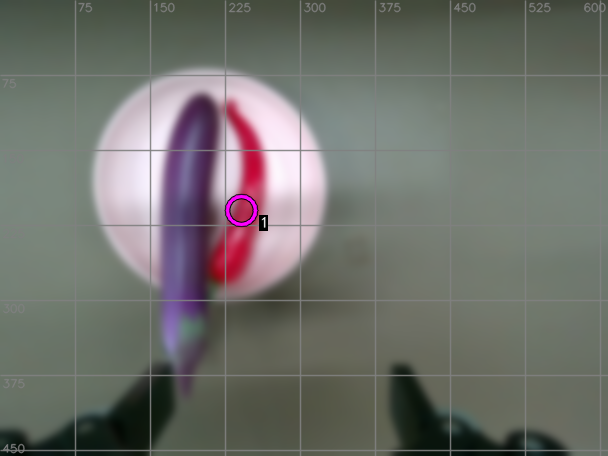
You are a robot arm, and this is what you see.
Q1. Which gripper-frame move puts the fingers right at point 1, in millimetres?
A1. left 47 mm, up 67 mm and forward 163 mm

